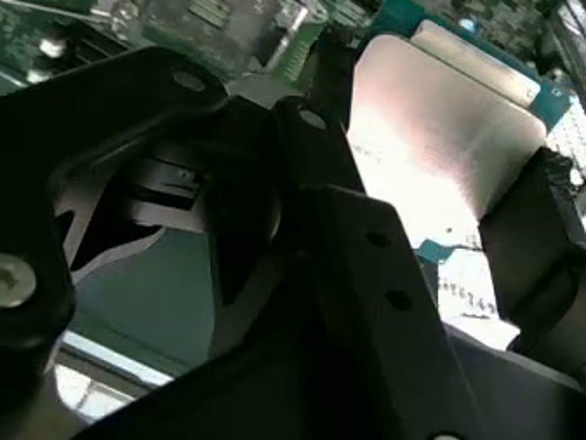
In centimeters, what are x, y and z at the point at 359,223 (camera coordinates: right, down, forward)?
(0.8, 0.0, 8.6)

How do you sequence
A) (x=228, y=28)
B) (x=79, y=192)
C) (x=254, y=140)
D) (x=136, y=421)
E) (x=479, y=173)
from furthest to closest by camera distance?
(x=228, y=28) → (x=479, y=173) → (x=254, y=140) → (x=79, y=192) → (x=136, y=421)

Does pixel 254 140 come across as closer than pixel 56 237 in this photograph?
No

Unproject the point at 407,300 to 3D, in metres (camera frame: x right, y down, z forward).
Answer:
(0.013, 0.009, 0.079)

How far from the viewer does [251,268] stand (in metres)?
0.106

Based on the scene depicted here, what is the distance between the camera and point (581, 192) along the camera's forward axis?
8.97 inches

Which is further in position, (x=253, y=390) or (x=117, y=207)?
(x=117, y=207)

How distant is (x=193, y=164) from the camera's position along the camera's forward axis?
0.103 metres

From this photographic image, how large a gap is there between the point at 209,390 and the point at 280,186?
1.39 inches

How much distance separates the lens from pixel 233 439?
6.6cm

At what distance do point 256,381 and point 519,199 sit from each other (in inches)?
3.49

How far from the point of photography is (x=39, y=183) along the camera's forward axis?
7.9 centimetres

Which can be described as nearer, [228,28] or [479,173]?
[479,173]

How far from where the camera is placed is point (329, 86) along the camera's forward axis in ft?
0.411

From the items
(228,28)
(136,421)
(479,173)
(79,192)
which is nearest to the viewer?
(136,421)

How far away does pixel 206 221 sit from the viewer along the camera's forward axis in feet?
0.358

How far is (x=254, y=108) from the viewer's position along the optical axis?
0.117m

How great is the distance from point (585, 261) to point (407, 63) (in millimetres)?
50

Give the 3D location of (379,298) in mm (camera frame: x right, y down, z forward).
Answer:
(10, 9, 77)

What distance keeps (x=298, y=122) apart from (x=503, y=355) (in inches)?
1.80

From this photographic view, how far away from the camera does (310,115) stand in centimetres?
11.0
